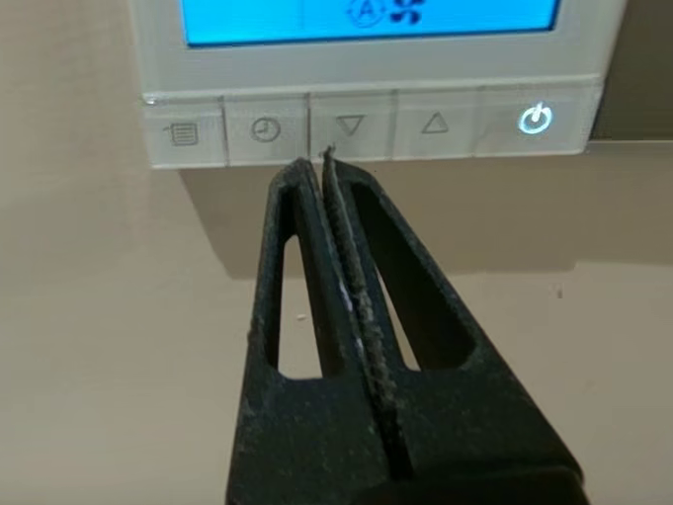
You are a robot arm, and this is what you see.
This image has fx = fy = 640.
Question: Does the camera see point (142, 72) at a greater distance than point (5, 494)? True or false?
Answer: false

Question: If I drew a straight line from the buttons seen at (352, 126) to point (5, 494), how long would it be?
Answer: About 0.184 meters, straight-line.

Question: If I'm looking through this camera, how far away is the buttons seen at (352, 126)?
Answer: Roughly 0.121 meters from the viewpoint.

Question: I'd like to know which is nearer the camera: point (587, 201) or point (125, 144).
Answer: Point (125, 144), I think.

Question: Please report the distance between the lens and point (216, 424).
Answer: 0.196 meters.

